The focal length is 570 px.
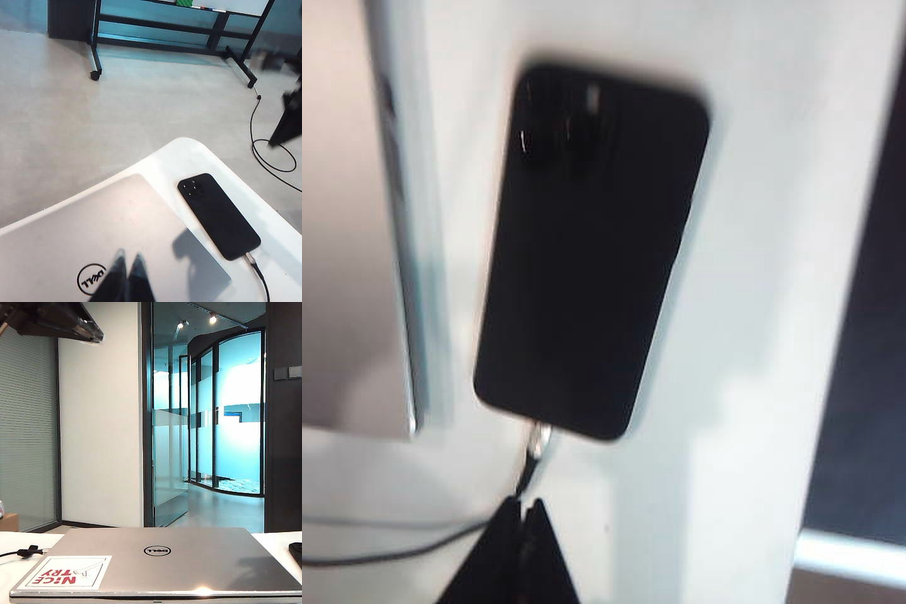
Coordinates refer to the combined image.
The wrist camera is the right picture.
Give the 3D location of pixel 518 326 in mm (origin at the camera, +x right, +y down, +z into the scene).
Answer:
(-39, 11, 255)

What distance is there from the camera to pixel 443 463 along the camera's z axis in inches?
12.39

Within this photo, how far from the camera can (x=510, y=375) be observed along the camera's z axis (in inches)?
10.43

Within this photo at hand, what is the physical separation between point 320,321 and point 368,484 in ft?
0.370

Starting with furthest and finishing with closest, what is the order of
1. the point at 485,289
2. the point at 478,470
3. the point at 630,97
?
the point at 478,470 > the point at 485,289 > the point at 630,97

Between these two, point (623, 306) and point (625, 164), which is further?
point (623, 306)

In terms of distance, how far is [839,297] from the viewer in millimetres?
239

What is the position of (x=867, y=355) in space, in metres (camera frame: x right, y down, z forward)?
(0.113, 0.023, 0.252)

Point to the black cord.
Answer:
[321, 563]

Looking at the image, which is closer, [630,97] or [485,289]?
[630,97]

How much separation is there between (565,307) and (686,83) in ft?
0.336

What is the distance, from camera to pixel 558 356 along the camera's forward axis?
0.853ft

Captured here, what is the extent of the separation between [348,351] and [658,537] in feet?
0.607

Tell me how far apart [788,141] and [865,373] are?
10.8 cm

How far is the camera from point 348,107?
22.7 cm

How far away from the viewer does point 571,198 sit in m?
0.230

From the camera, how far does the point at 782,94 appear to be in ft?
0.697

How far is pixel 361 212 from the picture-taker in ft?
0.806
